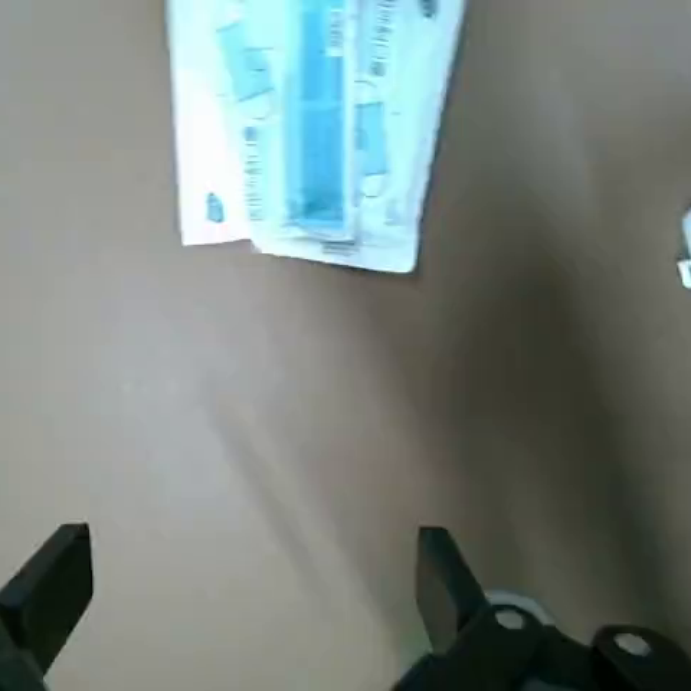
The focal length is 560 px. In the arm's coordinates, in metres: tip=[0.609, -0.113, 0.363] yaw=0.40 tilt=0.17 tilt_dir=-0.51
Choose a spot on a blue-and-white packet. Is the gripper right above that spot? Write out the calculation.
Blue-and-white packet: pixel (310, 130)
Where the gripper would land: (243, 306)
Offset right in the image ≈ 0.058 m
Offset up in the image ≈ 0.149 m
Image right, in the arm's axes = (cos(yaw), sin(yaw)) = (cos(0.40), sin(0.40)) = (0.921, 0.389)
Image up, in the arm's axes = (-sin(yaw), cos(yaw)) = (-0.389, 0.921)
Move = offset right * image right + offset up * image up = 0.058 * (0.921, 0.389) + 0.149 * (-0.389, 0.921) = (-0.005, 0.160) m
Goal = tip + move = (0.609, -0.113) + (-0.005, 0.160) = (0.604, 0.047) m
Length of the move = sqrt((-0.005)^2 + 0.160^2) = 0.160 m
Lined up (within 0.02 m)? 0.160 >= 0.02, so no
